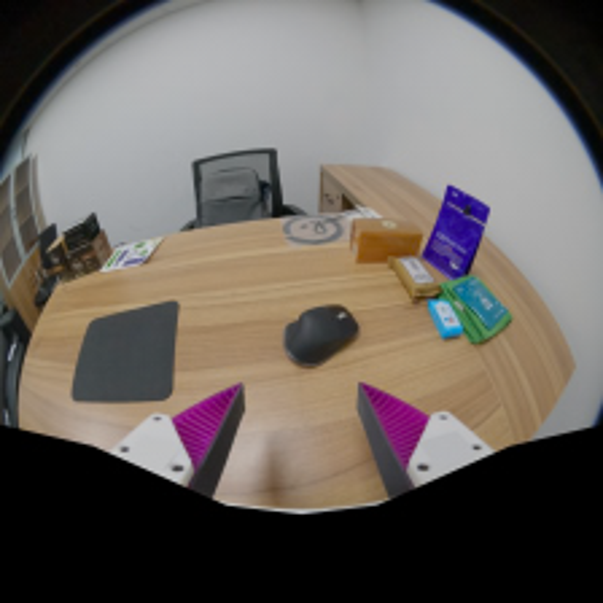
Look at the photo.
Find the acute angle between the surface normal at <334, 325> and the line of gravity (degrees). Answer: 26 degrees
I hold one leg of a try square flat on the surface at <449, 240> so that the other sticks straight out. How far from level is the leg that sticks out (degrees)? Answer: 13 degrees
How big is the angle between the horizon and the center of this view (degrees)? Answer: 45 degrees
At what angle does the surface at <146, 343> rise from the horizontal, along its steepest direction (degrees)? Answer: 0 degrees
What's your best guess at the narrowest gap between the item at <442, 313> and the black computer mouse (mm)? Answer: 152 mm
